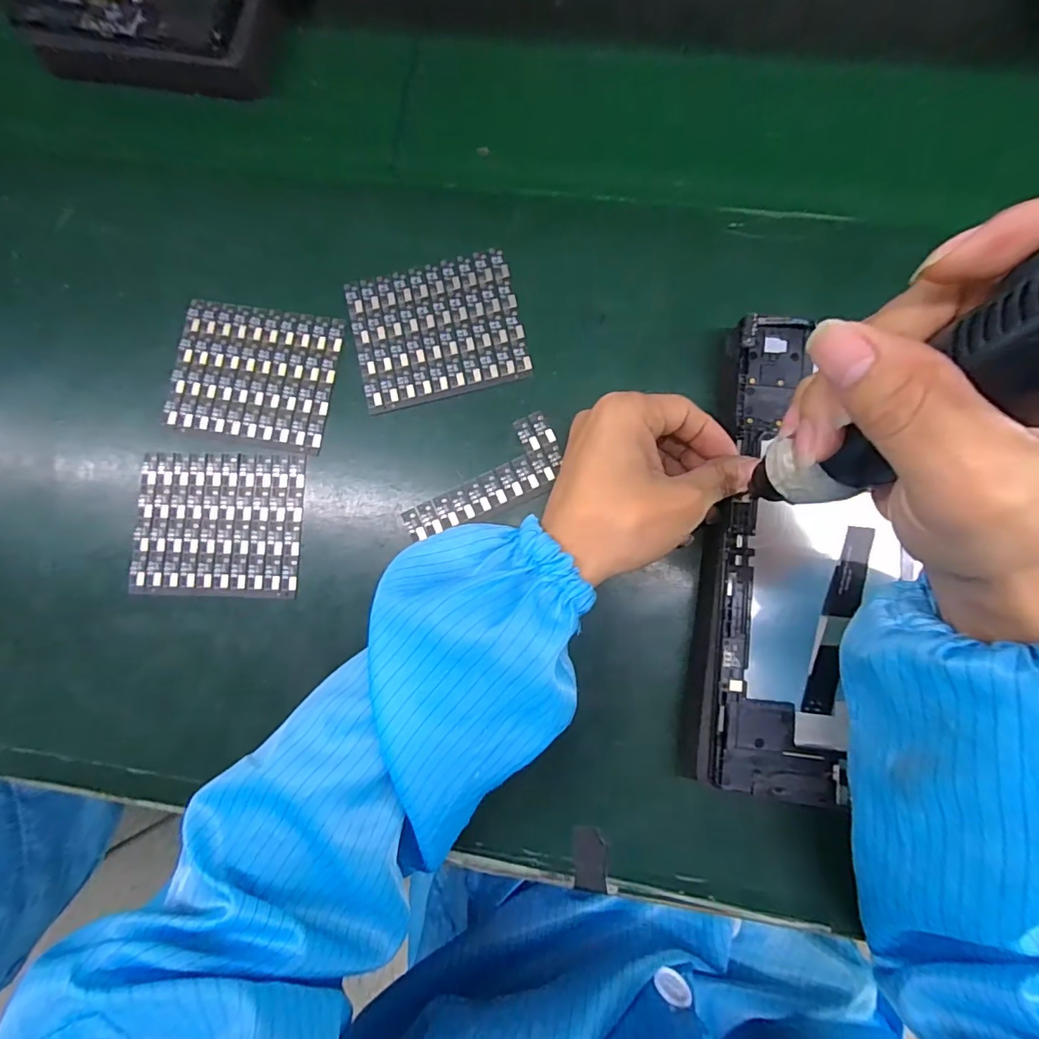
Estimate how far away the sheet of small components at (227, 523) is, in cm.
29.8
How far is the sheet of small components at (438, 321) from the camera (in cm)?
30.5
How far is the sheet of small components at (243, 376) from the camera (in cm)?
30.7
